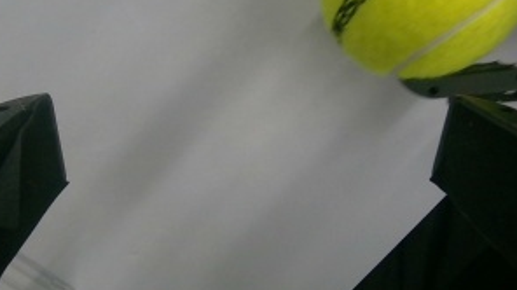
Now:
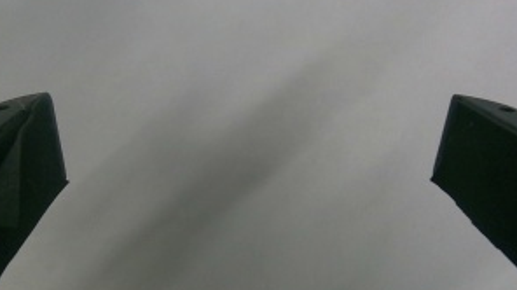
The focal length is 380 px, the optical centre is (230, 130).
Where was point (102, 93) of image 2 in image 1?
[78, 46]
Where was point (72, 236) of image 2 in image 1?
[69, 152]
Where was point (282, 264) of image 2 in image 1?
[223, 162]
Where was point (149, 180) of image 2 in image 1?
[119, 107]
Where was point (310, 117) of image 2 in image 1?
[230, 51]
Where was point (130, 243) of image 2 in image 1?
[110, 154]
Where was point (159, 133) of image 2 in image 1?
[122, 72]
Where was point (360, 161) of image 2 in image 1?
[272, 81]
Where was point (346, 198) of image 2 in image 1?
[265, 109]
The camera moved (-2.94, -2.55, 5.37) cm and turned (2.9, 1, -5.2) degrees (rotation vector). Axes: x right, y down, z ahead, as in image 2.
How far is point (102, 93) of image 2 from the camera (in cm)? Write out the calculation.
Match in image 1: (78, 46)
Lens distortion: small
With the camera's turn undone = (78, 46) rotated by (-2.9, -1, 5.2) degrees = (79, 52)
Shift in y = 52 - 93 = -41 px
Pixels from centre = 52 - 130 = -78 px
Depth = (focal length × move down - pixels from centre × move ahead) / shift = (380 × (-2.55) - (-78) × 5.37) / (-41) = (-969 - (-418.86)) / (-41) = -550.14 / (-41) = 13.4 cm
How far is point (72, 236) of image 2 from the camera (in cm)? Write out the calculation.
Match in image 1: (69, 152)
Lens distortion: small
With the camera's turn undone = (69, 152) rotated by (-2.9, -1, 5.2) degrees = (58, 156)
Shift in y = 156 - 236 = -80 px
Pixels from centre = 156 - 130 = 26 px
Depth = (focal length × move down - pixels from centre × move ahead) / shift = (380 × (-2.55) - 26 × 5.37) / (-80) = (-969 - 139.62) / (-80) = -1108.62 / (-80) = 13.9 cm
